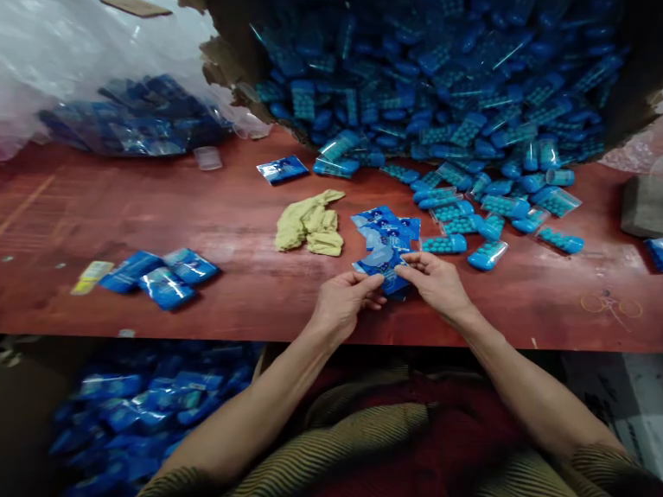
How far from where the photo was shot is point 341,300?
0.995 ft

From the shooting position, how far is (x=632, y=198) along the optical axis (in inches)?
14.00

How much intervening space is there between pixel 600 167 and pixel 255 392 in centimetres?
70.3

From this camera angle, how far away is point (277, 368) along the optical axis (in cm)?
28.7

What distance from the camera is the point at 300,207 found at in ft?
1.41

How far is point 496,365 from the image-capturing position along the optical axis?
0.26m

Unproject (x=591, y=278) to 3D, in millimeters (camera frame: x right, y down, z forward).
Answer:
(388, 61, 329)

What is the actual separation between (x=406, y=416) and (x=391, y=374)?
0.12 metres

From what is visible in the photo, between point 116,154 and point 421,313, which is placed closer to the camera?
point 421,313

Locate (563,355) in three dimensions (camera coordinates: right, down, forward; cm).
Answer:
(81.7, 51.0, 81.2)

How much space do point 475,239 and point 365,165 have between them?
255 mm

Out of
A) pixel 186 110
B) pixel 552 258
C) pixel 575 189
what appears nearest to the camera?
pixel 552 258

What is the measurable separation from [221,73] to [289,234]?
310 mm

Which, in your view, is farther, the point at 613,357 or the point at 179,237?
the point at 613,357

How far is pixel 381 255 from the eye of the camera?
1.094ft

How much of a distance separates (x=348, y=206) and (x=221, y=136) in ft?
0.97

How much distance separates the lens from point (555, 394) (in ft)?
0.75

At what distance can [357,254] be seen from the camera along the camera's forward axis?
407 mm

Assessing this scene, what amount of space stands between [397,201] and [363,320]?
25.2 centimetres

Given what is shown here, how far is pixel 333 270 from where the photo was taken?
1.326 ft

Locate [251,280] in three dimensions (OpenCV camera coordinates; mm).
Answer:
(-103, 57, 419)

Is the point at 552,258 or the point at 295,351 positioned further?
the point at 552,258

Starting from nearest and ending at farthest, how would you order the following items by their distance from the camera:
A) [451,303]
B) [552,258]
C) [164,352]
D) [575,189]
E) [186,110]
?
[451,303] < [552,258] < [575,189] < [186,110] < [164,352]
